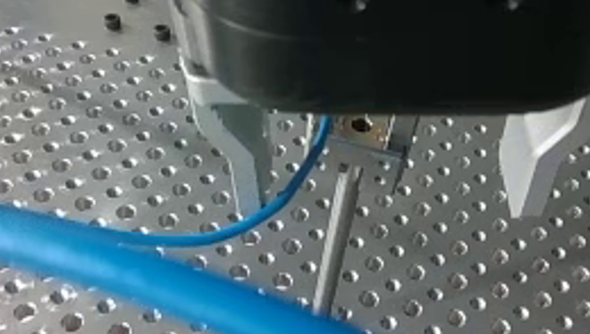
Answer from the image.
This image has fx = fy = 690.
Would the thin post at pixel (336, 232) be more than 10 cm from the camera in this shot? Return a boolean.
true
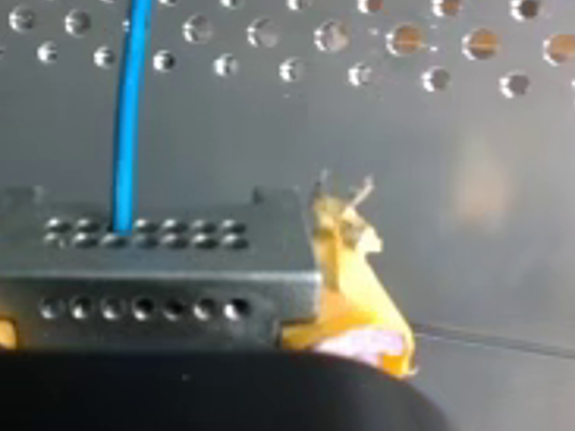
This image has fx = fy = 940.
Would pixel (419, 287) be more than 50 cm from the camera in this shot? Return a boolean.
false
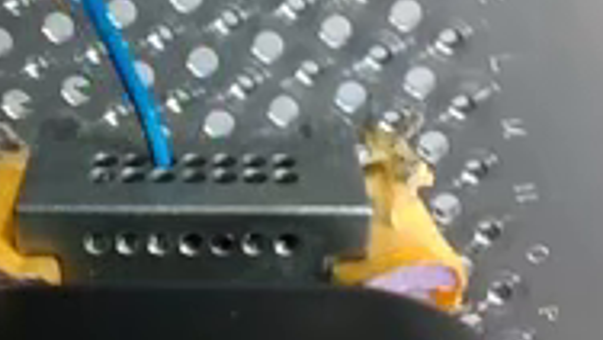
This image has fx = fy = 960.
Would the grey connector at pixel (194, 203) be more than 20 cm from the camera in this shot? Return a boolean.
false
